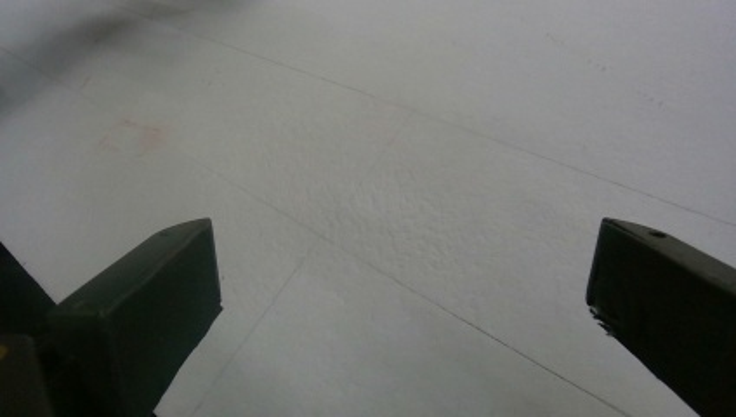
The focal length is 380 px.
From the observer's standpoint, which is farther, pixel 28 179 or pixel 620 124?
pixel 28 179

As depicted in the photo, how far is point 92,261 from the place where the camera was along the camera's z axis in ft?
0.72

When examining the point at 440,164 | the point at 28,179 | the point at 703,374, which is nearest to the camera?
the point at 703,374

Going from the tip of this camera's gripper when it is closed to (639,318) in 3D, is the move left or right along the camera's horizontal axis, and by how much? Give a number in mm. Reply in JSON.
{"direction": "right", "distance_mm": 49}

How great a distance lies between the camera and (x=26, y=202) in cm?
25.3

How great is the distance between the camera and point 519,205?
0.18 meters

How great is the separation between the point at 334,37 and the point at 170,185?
152 millimetres

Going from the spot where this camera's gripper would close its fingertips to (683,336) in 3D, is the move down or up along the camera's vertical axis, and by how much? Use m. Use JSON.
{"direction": "down", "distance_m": 0.017}

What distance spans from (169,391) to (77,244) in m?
0.12

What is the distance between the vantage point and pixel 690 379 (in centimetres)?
6.9

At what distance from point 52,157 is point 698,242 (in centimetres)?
38.8

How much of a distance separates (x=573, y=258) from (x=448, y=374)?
0.247 ft

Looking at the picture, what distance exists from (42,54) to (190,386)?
1.144ft

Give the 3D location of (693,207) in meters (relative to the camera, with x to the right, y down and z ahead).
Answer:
(0.146, 0.000, 0.167)

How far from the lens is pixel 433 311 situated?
0.550ft

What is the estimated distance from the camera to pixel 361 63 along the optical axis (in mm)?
253

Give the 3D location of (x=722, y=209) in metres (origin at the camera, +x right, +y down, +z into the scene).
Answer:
(0.156, 0.001, 0.164)

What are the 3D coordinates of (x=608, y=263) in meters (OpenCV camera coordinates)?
(0.056, 0.013, 0.087)

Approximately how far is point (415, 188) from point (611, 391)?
119 millimetres

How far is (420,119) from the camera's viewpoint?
22.0 centimetres

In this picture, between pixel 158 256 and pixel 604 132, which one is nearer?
pixel 158 256

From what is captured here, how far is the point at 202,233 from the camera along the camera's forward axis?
8.1cm

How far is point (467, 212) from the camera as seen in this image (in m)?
0.19

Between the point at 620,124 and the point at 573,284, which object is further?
the point at 620,124

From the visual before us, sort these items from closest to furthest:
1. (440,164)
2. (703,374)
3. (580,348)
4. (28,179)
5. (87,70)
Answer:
(703,374) → (580,348) → (440,164) → (28,179) → (87,70)

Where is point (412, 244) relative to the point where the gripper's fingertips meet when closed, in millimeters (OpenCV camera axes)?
(13, 11, 72)

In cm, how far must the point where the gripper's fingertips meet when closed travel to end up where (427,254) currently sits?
7.3
